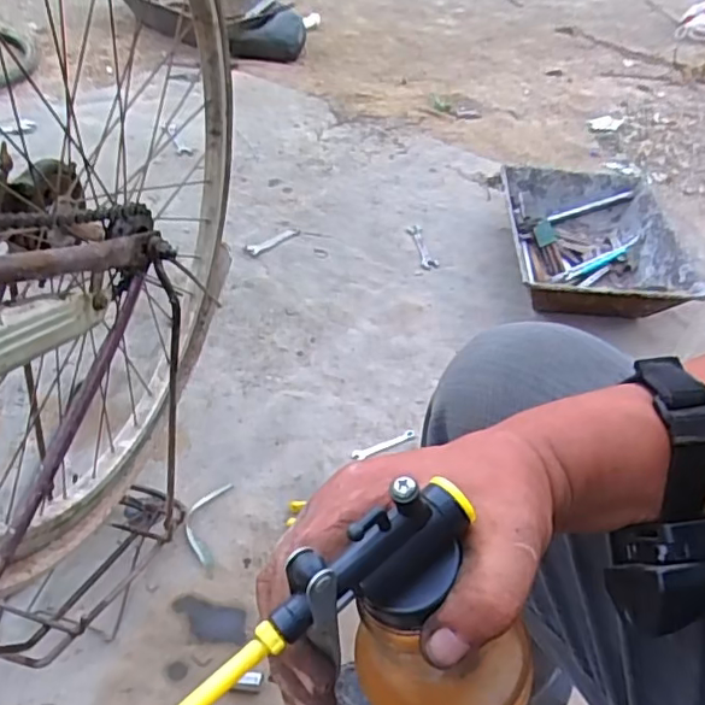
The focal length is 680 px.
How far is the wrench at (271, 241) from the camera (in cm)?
140.7
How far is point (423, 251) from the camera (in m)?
1.434
